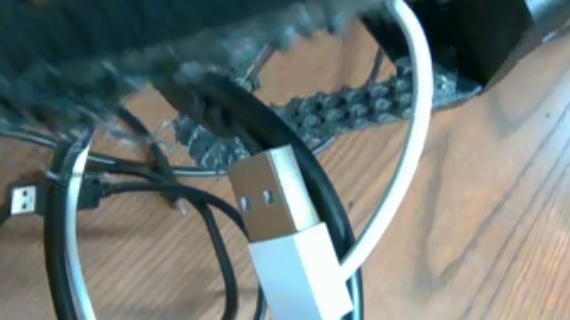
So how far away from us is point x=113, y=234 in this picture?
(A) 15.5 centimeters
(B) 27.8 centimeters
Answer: (B)
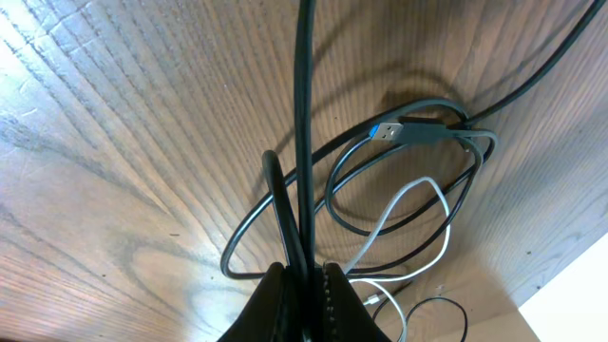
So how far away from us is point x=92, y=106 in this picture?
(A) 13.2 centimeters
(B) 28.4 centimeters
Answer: (A)
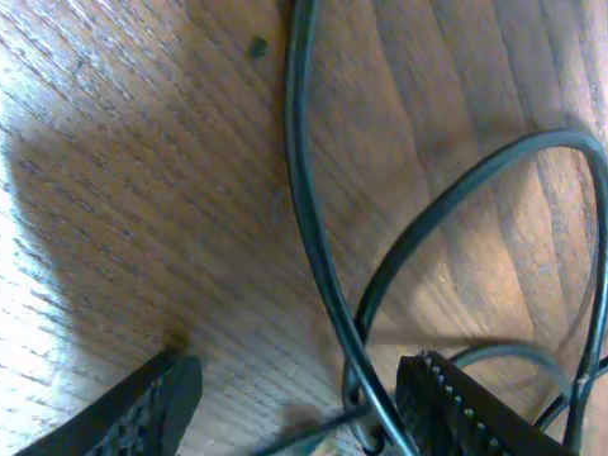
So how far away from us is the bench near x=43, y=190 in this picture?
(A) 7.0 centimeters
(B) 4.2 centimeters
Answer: (A)
